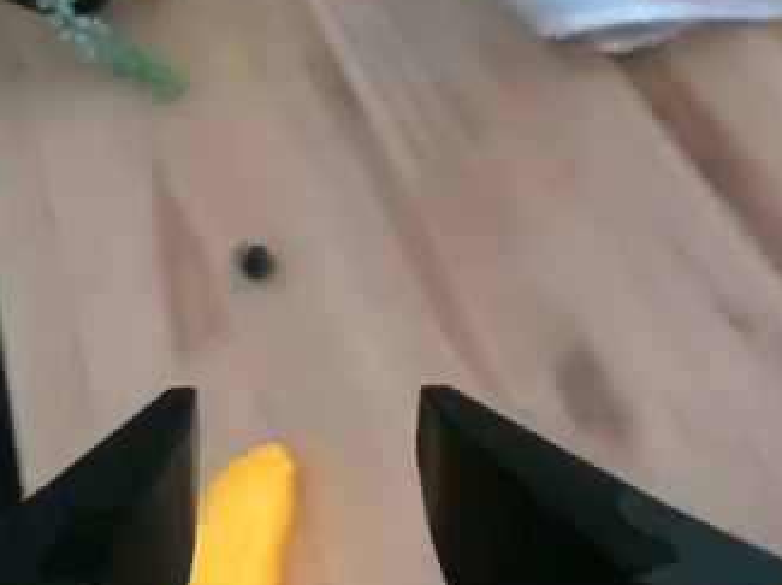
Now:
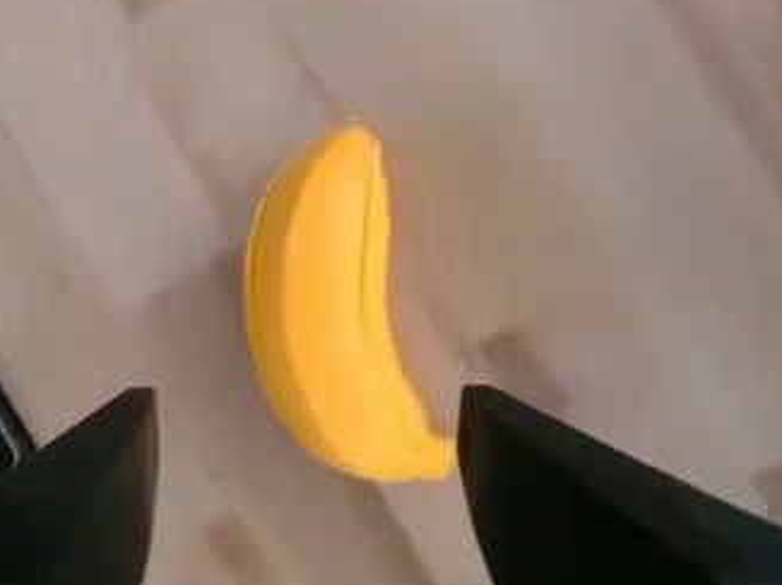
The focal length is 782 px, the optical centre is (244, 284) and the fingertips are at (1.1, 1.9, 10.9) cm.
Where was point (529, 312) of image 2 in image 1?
out of view
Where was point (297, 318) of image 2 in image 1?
[214, 582]
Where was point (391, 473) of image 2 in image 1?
out of view
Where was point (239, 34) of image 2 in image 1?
[234, 382]
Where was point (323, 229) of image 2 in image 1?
[244, 517]
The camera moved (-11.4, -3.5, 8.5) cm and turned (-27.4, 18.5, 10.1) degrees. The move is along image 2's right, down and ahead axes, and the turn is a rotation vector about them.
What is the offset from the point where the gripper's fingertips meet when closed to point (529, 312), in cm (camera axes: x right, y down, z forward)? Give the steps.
Match in image 1: out of view, so can't triangulate
Depth ≈ 20.8 cm
Right of the camera = (x − centre x) × depth ÷ focal length = (529 − 244) × 20.8 ÷ 782 = 7.6 cm
Down from the camera = (y − centre y) × depth ÷ focal length = (312 − 284) × 20.8 ÷ 782 = 0.7 cm
Offset = (right, down, depth) − fingertips = (7.6, 0.7, 20.8) − (1.1, 1.9, 10.9) = (6.5, -1.2, 9.9) cm
Between the fingers? no
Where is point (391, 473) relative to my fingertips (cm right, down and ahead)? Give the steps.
Match in image 1: out of view, so can't triangulate
Depth ≈ 20.2 cm
Right of the camera = (x − centre x) × depth ÷ focal length = (391 − 244) × 20.2 ÷ 782 = 3.8 cm
Down from the camera = (y − centre y) × depth ÷ focal length = (473 − 284) × 20.2 ÷ 782 = 4.9 cm
Offset = (right, down, depth) − fingertips = (3.8, 4.9, 20.2) − (1.1, 1.9, 10.9) = (2.7, 3.0, 9.3) cm
Between the fingers? no
